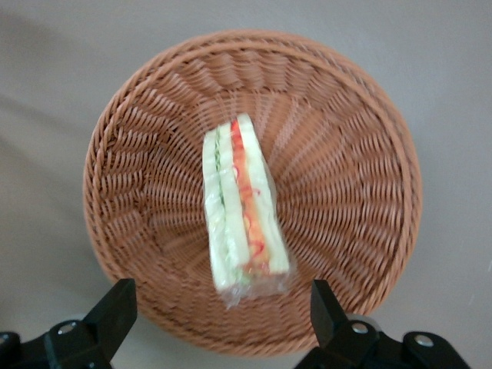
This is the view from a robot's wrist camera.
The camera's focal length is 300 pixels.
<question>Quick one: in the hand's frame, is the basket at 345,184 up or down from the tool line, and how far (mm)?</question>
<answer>34 millimetres up</answer>
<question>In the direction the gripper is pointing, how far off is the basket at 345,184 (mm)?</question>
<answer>132 millimetres</answer>
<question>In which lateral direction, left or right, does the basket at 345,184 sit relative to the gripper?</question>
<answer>right</answer>
